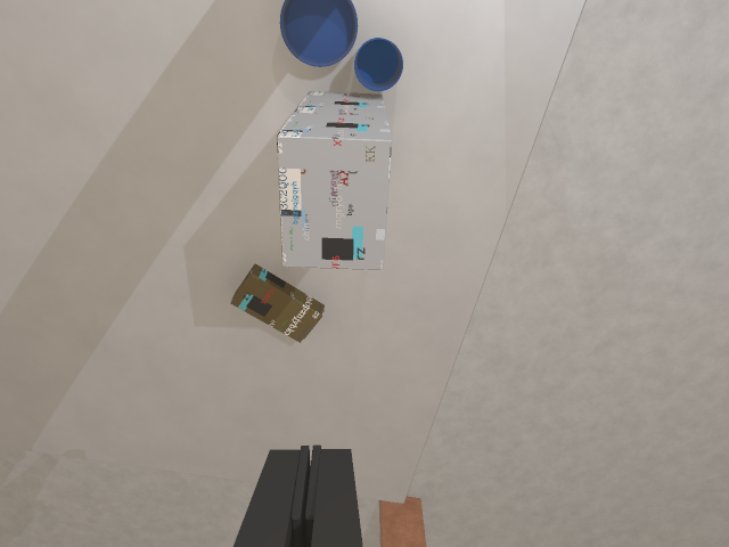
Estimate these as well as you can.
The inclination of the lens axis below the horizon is 62 degrees.
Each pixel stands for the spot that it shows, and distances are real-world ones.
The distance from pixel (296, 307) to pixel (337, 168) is 31 cm.
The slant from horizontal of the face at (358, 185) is 0 degrees.
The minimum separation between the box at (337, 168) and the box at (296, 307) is 13 cm.
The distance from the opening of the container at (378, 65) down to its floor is 4 cm.
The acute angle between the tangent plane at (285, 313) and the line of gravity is 90 degrees.
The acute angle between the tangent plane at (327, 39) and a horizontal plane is 0 degrees.
